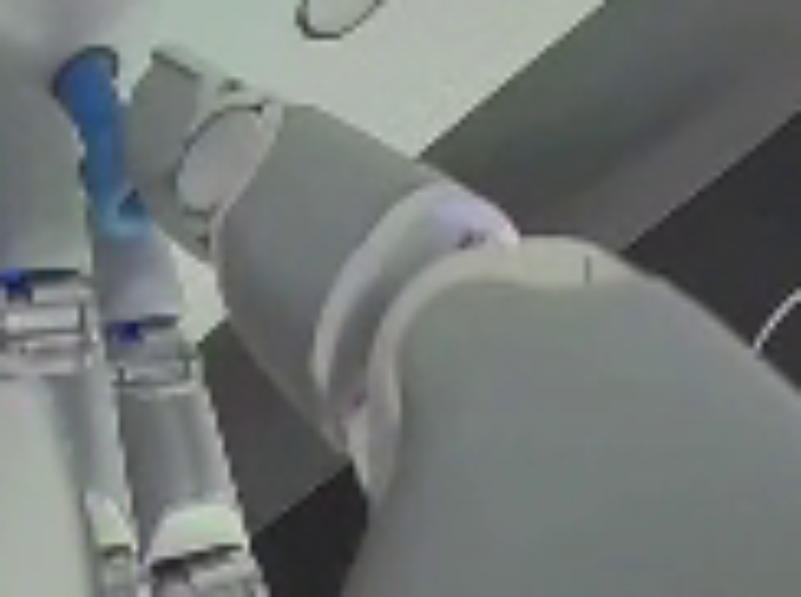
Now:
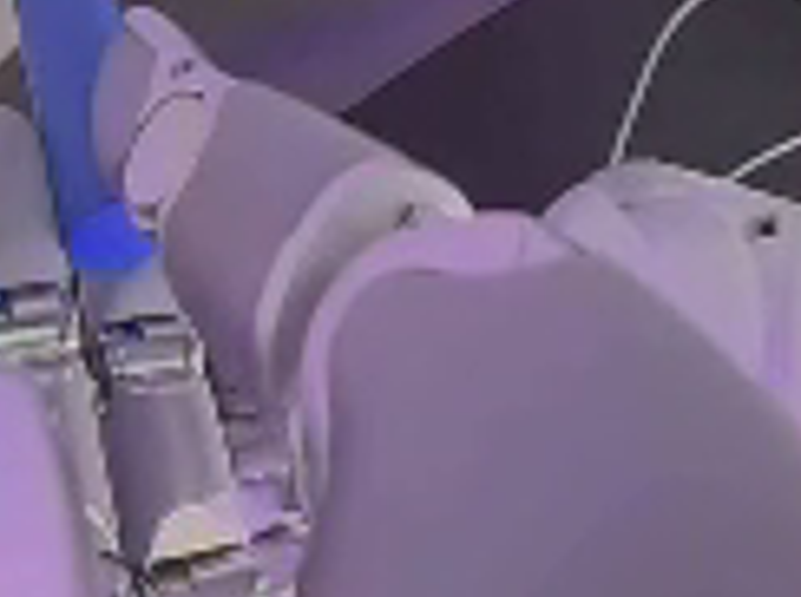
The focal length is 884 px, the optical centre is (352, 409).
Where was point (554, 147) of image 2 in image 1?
hidden
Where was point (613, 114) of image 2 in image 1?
hidden
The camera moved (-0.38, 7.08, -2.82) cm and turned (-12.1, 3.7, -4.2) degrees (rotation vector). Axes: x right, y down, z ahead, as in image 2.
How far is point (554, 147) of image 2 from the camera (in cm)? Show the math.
Match in image 1: hidden, so can't triangulate
Depth ~ 67.2 cm
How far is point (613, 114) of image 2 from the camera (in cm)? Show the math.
Match in image 1: hidden, so can't triangulate
Depth ~ 66.5 cm
